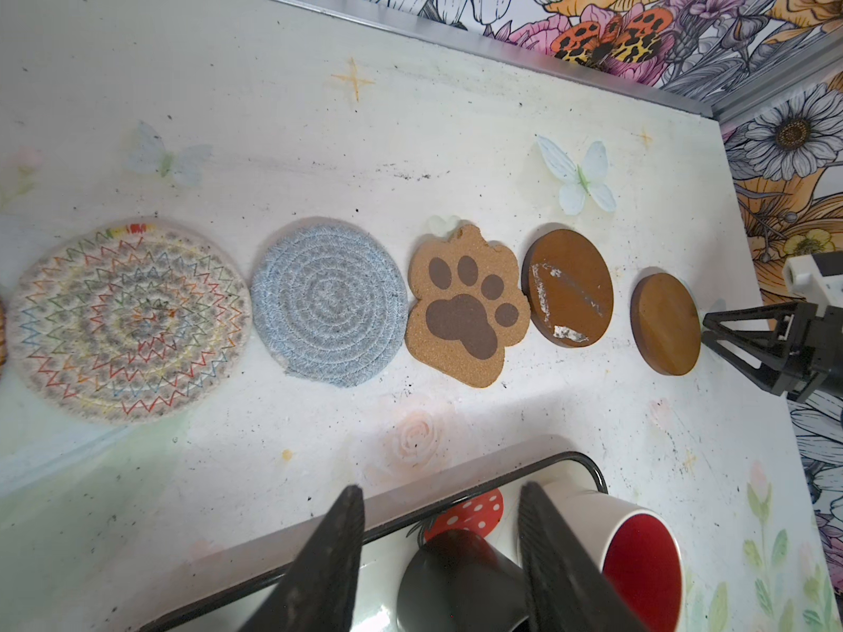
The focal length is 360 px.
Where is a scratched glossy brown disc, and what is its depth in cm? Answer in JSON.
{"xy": [665, 314], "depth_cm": 39.8}
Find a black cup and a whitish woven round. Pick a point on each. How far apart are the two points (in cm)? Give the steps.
Black cup: at (461, 584), depth: about 20.5 cm
Whitish woven round: at (127, 330), depth: about 19.5 cm
Difference in the image plane: about 23.0 cm
Depth difference = 20.5 - 19.5 = 1.0 cm
Distance = sqrt(difference in the image plane^2 + depth difference^2) = sqrt(23.0^2 + 1.0^2) = 23.0 cm
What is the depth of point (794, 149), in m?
0.538
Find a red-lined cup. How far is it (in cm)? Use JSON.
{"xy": [626, 538], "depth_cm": 26.2}
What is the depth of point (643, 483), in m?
0.357
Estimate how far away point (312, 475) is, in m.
0.228
